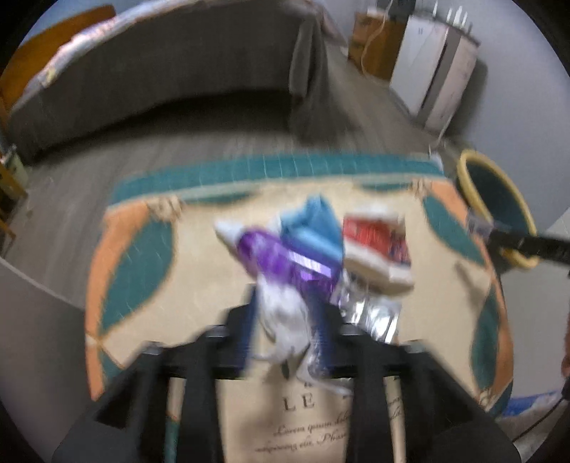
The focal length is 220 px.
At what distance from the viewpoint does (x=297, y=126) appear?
0.669 m

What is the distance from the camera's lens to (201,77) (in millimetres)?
535

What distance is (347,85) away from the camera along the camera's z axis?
101.1 cm

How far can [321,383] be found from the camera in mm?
150

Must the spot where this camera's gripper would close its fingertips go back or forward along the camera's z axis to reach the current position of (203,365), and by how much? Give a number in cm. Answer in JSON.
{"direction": "back", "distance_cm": 7.1}

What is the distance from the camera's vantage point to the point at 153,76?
502 millimetres

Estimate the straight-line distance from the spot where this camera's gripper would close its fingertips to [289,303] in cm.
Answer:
3.2

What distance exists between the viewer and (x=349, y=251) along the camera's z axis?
0.542ft

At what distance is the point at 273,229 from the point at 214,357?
15.9 centimetres

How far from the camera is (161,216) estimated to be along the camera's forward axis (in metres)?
0.216

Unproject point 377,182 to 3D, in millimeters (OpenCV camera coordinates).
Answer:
(116, -67, 256)

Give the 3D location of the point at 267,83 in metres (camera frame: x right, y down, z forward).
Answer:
(-0.055, -0.471, 0.563)

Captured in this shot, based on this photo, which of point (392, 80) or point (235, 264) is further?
point (392, 80)

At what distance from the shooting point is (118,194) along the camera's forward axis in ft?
0.753

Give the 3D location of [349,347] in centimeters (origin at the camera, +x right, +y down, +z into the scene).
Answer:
(2.5, 4.3, 7.4)

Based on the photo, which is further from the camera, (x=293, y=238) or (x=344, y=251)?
(x=293, y=238)

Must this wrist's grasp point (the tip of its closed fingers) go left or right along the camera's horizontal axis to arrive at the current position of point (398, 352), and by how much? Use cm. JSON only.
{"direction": "right", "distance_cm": 4.5}

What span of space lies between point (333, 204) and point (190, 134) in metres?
0.665

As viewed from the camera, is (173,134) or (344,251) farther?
(173,134)

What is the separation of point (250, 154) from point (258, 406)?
24.45 inches

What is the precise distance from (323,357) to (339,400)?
0.407 ft

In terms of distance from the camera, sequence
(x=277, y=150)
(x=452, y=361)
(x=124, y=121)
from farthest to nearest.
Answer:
(x=124, y=121) → (x=277, y=150) → (x=452, y=361)

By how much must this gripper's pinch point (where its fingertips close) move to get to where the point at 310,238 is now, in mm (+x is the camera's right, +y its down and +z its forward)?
(22, -32, 59)

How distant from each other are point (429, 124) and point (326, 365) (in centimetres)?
120.1

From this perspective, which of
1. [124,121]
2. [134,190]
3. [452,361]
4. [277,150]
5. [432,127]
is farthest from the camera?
[432,127]

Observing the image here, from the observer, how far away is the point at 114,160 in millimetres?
601

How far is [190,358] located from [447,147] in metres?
1.189
